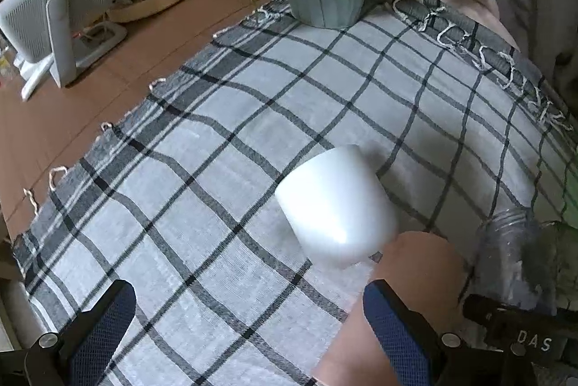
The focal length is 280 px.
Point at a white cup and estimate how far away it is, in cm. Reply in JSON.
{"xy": [336, 206], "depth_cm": 14.8}
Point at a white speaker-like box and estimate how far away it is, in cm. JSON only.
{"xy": [45, 18], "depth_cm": 22.5}
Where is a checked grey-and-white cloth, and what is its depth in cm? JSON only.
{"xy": [207, 213], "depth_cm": 22.1}
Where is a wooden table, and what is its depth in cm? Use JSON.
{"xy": [72, 122], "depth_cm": 30.0}
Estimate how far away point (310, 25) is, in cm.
29.9
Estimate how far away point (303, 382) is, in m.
0.164
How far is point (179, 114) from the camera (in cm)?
26.3
